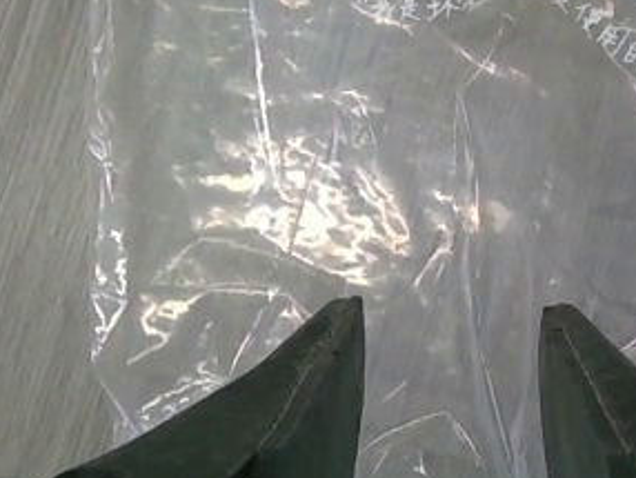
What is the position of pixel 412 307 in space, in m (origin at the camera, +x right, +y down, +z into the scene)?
(0.031, 0.022, 0.279)

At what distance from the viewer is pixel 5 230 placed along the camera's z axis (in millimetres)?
296

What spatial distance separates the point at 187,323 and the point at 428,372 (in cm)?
7.8

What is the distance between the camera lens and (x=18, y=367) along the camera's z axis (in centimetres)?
29.4

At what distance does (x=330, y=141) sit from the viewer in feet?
0.934

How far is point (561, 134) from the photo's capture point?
276 millimetres

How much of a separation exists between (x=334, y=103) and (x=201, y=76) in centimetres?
4.4

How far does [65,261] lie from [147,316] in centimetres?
3.2

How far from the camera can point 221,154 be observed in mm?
289

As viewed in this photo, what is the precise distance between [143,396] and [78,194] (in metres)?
0.068

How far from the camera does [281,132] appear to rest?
0.287m

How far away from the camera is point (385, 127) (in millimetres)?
283

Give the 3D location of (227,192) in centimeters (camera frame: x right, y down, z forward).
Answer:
(-2.8, -1.5, 28.8)

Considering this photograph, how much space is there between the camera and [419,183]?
0.281 m

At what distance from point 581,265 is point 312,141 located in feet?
0.314

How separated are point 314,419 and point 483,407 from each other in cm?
18.6

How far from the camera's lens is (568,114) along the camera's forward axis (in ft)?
0.905

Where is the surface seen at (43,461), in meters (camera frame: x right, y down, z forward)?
(-0.084, 0.069, 0.292)

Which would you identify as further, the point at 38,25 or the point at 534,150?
the point at 38,25
